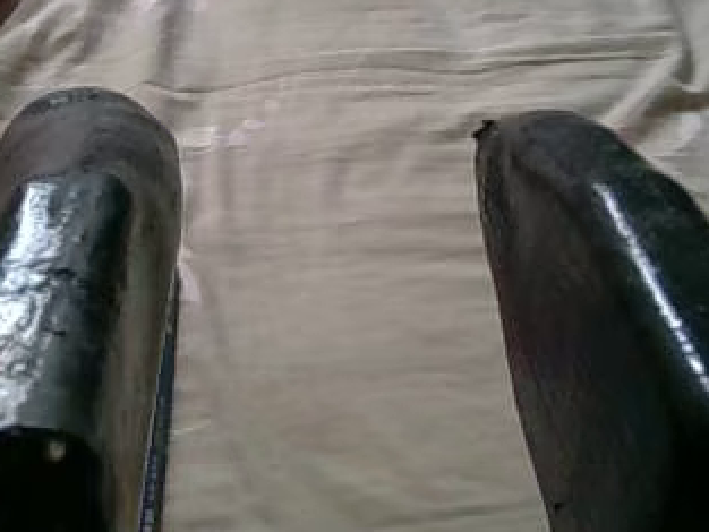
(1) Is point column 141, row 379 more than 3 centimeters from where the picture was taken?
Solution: Yes.
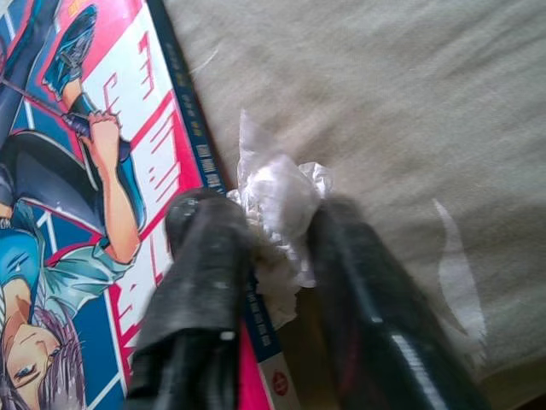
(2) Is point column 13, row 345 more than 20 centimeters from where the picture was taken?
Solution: No.
